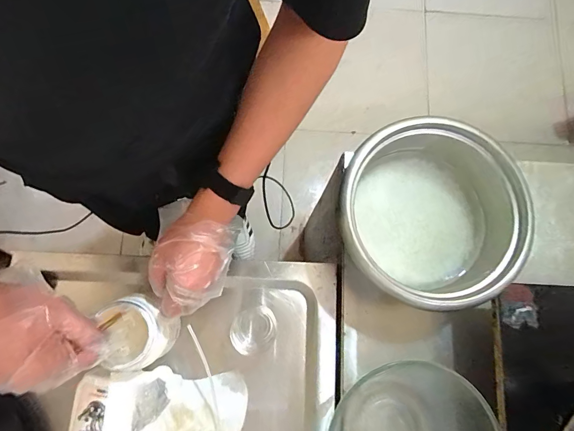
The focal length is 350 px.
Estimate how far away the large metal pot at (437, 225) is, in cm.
51.5
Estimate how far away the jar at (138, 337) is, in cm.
49.2
